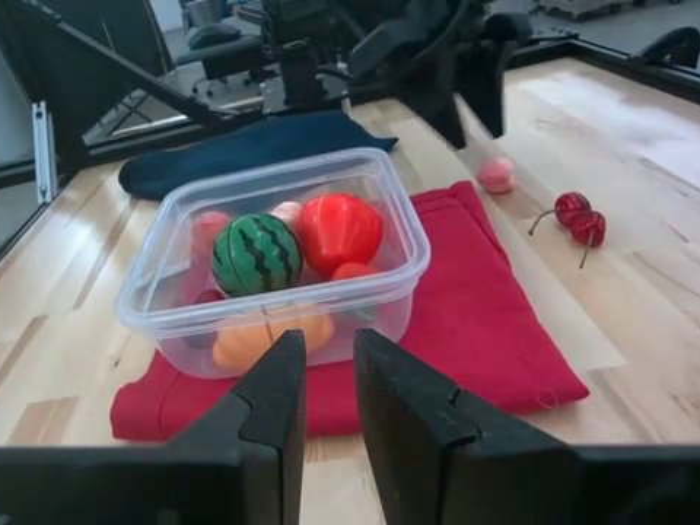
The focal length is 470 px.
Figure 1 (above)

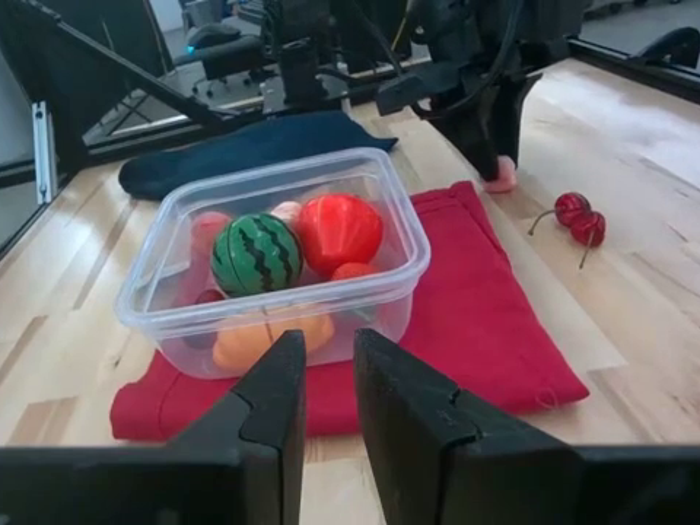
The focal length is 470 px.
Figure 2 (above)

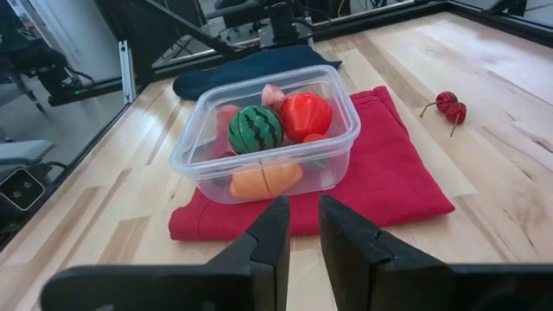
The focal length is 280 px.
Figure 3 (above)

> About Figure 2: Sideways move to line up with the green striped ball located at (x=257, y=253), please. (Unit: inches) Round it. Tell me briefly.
1 in left, more or less.
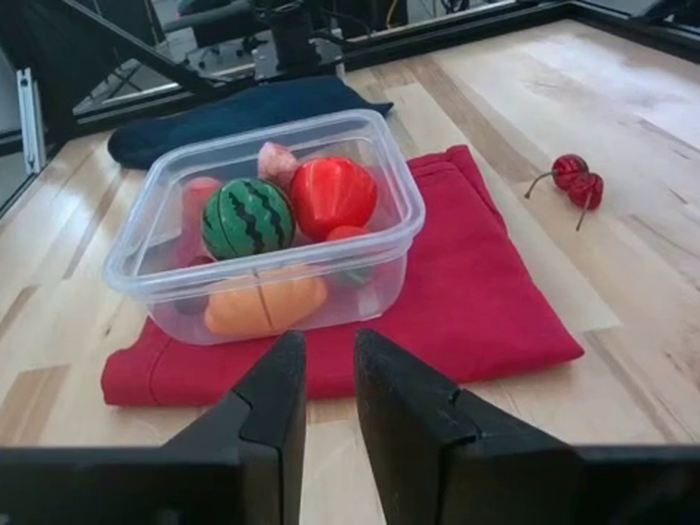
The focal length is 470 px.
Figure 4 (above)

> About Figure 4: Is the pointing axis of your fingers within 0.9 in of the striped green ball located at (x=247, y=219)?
no
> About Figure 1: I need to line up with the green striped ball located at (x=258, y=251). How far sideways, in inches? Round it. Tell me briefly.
Something like 1 in left.
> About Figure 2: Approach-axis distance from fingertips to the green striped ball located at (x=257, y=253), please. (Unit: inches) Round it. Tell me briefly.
Looks like 7 in.
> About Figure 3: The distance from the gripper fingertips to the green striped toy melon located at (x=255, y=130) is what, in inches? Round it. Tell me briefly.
I'd put it at 8 in.
